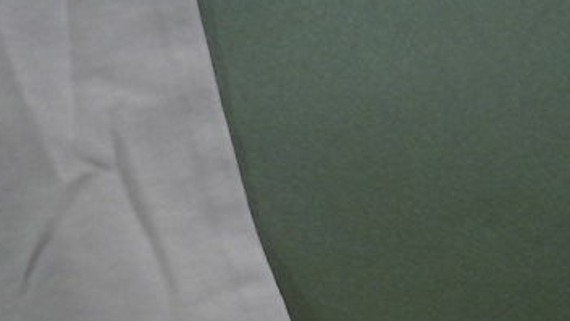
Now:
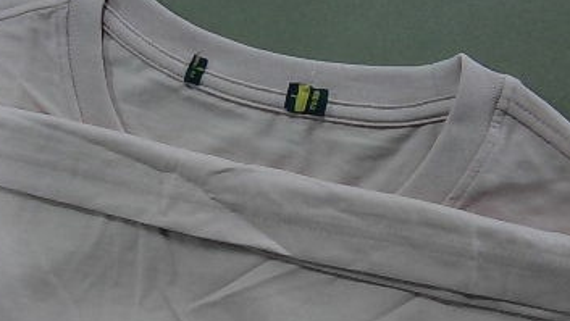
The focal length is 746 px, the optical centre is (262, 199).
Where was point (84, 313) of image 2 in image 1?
out of view
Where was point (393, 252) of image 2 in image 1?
out of view
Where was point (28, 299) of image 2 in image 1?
out of view
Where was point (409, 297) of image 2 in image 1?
out of view
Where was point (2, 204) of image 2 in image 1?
out of view
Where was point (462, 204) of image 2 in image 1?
out of view
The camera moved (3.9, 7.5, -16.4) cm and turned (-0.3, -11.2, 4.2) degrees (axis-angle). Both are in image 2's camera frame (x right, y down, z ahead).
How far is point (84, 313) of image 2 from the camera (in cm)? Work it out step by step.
In image 1: out of view, so can't triangulate
Depth: about 32.9 cm
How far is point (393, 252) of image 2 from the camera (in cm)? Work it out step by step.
In image 1: out of view, so can't triangulate
Depth: about 29.9 cm
